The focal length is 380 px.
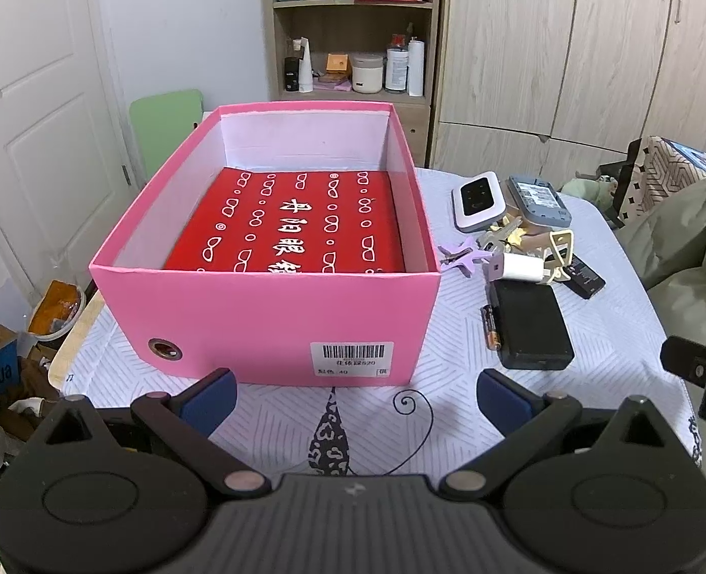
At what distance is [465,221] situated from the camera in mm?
393

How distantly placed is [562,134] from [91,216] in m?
1.806

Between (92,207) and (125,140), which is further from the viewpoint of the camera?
(125,140)

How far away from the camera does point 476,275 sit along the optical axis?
0.351 meters

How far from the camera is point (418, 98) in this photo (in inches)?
42.04

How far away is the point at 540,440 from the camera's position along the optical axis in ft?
0.229

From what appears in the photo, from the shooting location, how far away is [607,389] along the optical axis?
0.827 ft

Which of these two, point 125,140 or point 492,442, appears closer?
point 492,442

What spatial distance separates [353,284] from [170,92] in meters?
1.600

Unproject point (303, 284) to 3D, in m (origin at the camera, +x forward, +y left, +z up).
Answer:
(0.188, 0.025, 0.001)

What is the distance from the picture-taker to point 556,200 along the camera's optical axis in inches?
15.57

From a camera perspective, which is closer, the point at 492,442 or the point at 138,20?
the point at 492,442

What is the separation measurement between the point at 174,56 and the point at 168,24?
152 millimetres

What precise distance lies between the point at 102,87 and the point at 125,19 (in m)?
0.316

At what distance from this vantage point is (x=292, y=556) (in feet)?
0.139

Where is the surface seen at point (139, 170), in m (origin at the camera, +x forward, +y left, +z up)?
(1.548, 1.027, 0.559)

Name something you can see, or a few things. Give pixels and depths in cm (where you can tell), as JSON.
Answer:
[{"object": "grey router", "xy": [538, 200], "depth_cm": 39.2}, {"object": "white door", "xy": [16, 123]}, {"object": "AA battery", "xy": [491, 328], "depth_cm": 29.4}, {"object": "white router", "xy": [477, 200], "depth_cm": 40.5}, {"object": "red case", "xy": [289, 224], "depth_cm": 35.5}, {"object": "white charger plug", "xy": [517, 266], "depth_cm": 30.6}]

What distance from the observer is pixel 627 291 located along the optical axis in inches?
13.41
